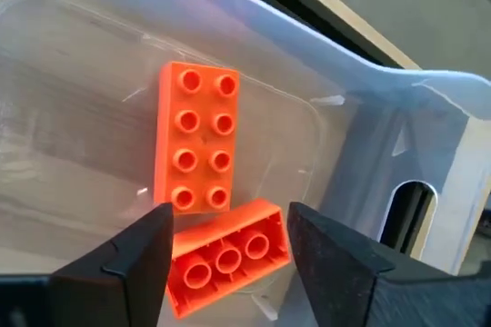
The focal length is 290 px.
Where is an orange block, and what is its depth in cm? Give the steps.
Position in the image: (230, 250)
Opposite edges: (207, 222), (240, 287)
Apparent size = √((240 - 207)² + (287 - 222)²) = 73 px
Actual size ≈ 3.6 cm
Depth = focal length · actual size / apparent size = 290 · 3.6 / 73 = 14.3 cm
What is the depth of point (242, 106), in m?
0.16
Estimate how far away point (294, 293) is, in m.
0.19
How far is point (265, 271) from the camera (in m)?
0.15
